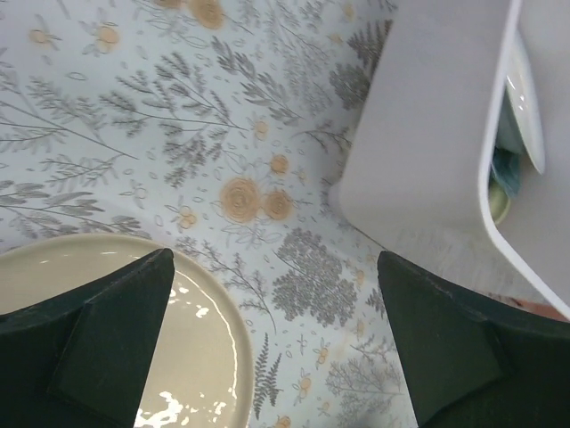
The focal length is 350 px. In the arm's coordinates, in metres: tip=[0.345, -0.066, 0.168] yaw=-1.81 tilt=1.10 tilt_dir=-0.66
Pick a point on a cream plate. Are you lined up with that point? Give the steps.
Cream plate: at (200, 376)
Spot straight below the gripper: (179, 253)
Gap right in the image ~ 0.017 m
Gap up in the image ~ -0.083 m
Image right, in the arm's axes = (cos(yaw), sin(yaw)) = (cos(-1.81), sin(-1.81)) = (-0.237, -0.972)
Image up, in the arm's axes = (-sin(yaw), cos(yaw)) = (0.972, -0.237)
Move = gap right * image right + gap up * image up = 0.017 * (-0.237, -0.972) + (-0.083) * (0.972, -0.237) = (-0.085, 0.003) m
New position = tip + move = (0.345, -0.066) + (-0.085, 0.003) = (0.260, -0.063) m
Distance to move = sqrt((-0.085)**2 + 0.003**2) = 0.085 m
Lined up (within 0.02 m)? 0.085 >= 0.02, so no
